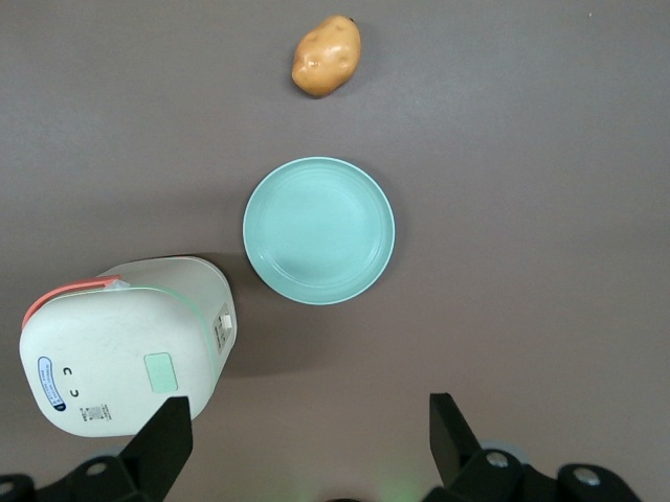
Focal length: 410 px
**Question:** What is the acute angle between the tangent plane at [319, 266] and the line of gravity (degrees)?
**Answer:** Approximately 89 deg.

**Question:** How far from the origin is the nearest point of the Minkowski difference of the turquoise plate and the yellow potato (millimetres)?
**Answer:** Approximately 73 mm.

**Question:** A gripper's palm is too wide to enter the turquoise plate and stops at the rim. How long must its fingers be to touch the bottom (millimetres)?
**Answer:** Approximately 18 mm.

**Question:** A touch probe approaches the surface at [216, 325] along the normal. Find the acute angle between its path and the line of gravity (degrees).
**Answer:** Approximately 87 deg.

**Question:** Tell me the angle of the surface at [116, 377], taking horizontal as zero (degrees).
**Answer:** Approximately 2 deg.

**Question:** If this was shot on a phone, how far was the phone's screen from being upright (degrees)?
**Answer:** Approximately 74 deg.

